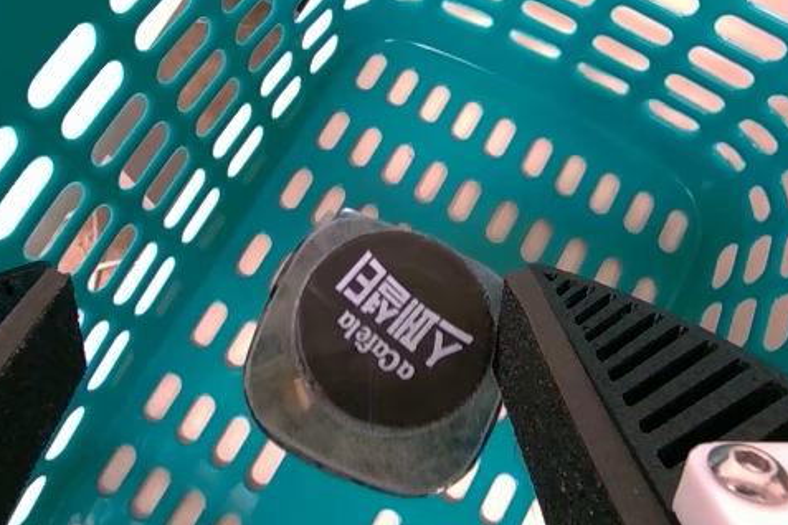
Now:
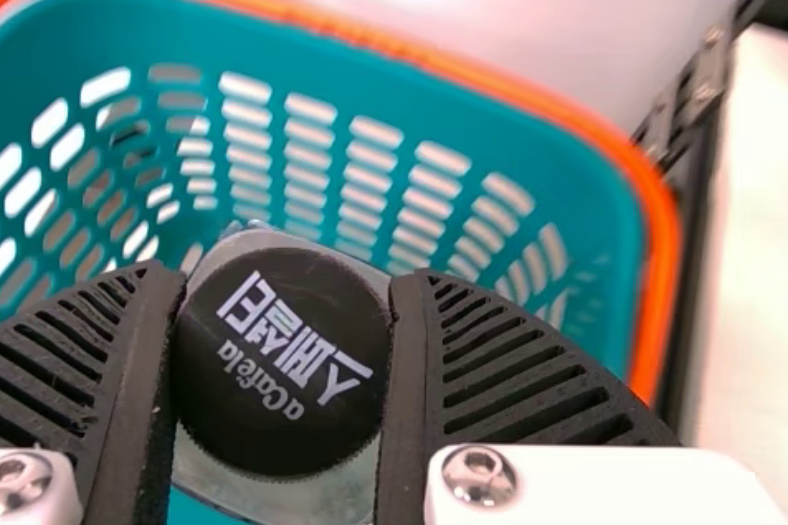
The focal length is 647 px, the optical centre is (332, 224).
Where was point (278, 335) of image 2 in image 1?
moved
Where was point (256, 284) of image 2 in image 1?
moved
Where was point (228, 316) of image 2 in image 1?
moved
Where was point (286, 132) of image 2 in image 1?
out of view
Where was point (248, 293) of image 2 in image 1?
moved
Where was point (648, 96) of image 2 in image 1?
out of view
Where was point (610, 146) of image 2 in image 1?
out of view
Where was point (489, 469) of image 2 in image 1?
on the gripper
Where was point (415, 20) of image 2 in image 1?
out of view
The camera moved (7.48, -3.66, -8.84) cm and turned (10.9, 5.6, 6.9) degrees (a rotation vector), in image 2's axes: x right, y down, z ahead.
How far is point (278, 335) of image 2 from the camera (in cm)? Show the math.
Match in image 1: it moved, so can't triangulate
Estimated depth ≈ 10.6 cm
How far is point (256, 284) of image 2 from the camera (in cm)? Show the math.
Match in image 1: it moved, so can't triangulate
Estimated depth ≈ 10.9 cm
